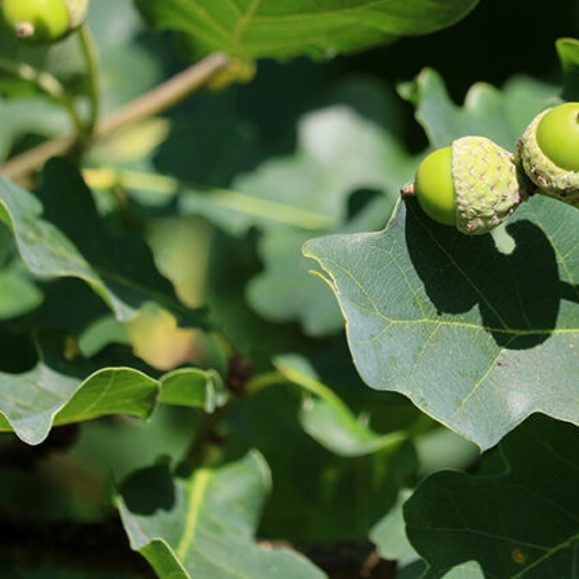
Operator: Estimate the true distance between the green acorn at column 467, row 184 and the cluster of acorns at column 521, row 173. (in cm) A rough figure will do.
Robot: 1
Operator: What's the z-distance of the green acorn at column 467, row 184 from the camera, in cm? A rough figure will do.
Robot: 30
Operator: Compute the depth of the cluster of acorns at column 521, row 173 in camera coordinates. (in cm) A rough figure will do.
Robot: 31
